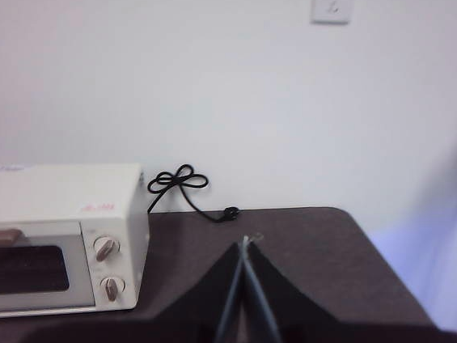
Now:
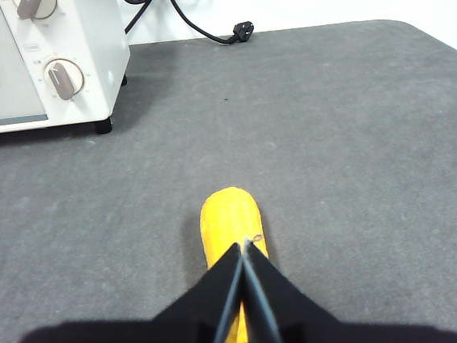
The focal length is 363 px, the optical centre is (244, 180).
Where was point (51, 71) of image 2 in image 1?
[107, 285]
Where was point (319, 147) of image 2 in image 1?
hidden
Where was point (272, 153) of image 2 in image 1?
hidden
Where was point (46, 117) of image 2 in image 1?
[94, 305]
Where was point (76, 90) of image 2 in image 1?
[119, 293]
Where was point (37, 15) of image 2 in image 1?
[107, 257]
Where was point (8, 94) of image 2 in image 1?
[74, 292]
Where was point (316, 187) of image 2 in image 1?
out of view
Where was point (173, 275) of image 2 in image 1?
out of view
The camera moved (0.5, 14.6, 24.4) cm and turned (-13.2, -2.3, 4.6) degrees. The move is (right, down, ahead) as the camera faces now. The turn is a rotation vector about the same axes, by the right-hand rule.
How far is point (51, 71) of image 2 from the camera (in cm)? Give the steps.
Same point in image 1: (107, 285)
Lens distortion: small
Corrected for the turn = (107, 285) rotated by (13.2, 2.3, -4.6) degrees = (134, 207)
Disparity in y = 207 − 71 = 136 px
Pixels from centre = 207 − 180 = 27 px
Depth = (focal length × move down − pixels from centre × move ahead) ÷ disparity = (363 × 14.6 − 27 × 24.4) ÷ 136 = (5299.8 − 658.8) ÷ 136 = 4641 ÷ 136 = 34.1 cm
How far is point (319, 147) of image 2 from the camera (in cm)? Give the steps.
Same point in image 1: hidden, so can't triangulate
Depth ≈ 38.8 cm
